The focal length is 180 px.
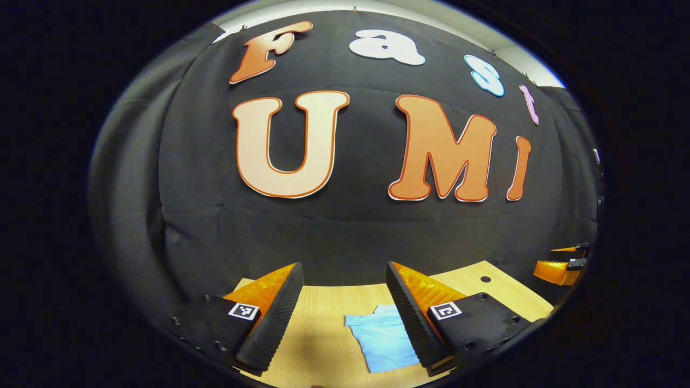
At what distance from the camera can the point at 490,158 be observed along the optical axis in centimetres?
41.9

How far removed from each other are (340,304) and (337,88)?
77.7 cm

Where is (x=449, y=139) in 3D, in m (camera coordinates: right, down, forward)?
(0.299, -0.195, 0.401)

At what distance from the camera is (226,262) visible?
487 mm

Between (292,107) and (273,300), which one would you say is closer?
(273,300)

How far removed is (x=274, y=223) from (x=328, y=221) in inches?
6.58

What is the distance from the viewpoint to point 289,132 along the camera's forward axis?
42.3cm

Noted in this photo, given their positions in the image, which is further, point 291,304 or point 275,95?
point 275,95

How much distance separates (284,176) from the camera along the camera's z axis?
1.484 feet

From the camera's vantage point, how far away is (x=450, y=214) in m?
0.485

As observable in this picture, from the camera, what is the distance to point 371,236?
20.07 inches

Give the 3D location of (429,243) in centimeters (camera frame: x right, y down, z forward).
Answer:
(28.3, 16.9, 51.6)

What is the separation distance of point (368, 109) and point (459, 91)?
0.341 m

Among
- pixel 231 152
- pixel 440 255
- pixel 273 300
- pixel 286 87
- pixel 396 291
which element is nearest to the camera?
pixel 273 300

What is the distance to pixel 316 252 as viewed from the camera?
1.711ft

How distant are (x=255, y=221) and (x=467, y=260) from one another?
876 mm

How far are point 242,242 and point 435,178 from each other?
0.651 meters

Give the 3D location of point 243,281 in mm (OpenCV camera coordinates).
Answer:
(-410, 376, 531)

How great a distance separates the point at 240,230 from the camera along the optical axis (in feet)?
1.610

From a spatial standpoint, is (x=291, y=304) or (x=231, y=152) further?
(x=231, y=152)

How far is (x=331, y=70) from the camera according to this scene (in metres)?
0.363

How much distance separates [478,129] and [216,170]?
2.819 feet

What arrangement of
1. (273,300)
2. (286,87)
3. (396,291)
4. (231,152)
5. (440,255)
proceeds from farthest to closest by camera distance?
1. (440,255)
2. (231,152)
3. (286,87)
4. (396,291)
5. (273,300)
